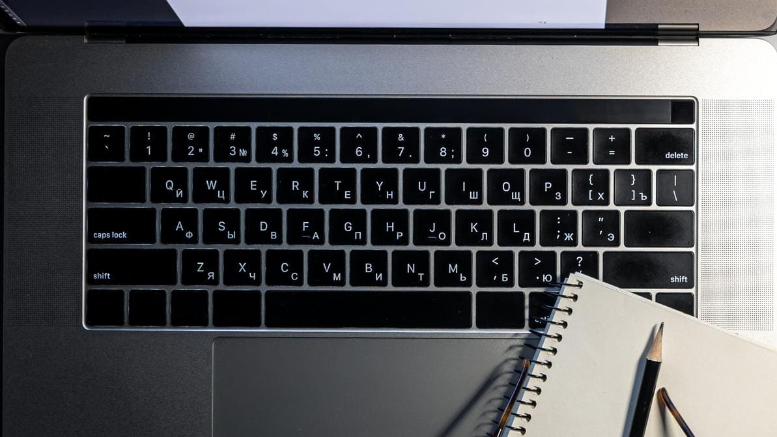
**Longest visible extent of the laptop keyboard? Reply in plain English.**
That's around 10.5 inches.

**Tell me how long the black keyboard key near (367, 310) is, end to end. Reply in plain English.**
About 3.5 inches, I think.

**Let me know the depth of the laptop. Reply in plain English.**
About 16.1 inches.

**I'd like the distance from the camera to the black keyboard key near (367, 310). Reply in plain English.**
16.0 inches, roughly.

